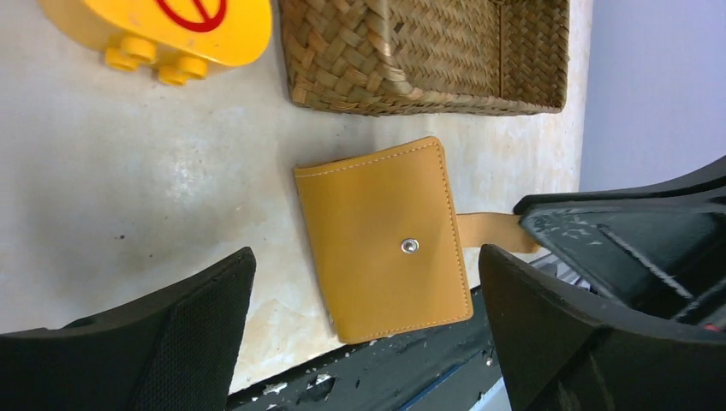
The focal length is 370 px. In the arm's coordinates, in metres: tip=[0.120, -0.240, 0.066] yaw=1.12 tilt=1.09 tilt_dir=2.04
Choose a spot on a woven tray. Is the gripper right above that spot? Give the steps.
Woven tray: at (386, 56)
Going straight down, the gripper lands at: (284, 237)
Offset right in the picture ≈ 0.001 m
Offset up in the picture ≈ 0.077 m
Picture right, in the arm's axes = (cos(yaw), sin(yaw)) = (cos(1.12), sin(1.12)) = (0.436, 0.900)
Picture up, in the arm's axes = (-sin(yaw), cos(yaw)) = (-0.900, 0.436)
Move = offset right × picture right + offset up × picture up = 0.001 × (0.436, 0.900) + 0.077 × (-0.900, 0.436) = (-0.069, 0.034) m
Target = tip + move = (0.120, -0.240) + (-0.069, 0.034) = (0.051, -0.206) m
Distance to move = √((-0.069)² + 0.034²) = 0.077 m
Lined up (within 0.02 m)? 0.077 ≥ 0.02, so no
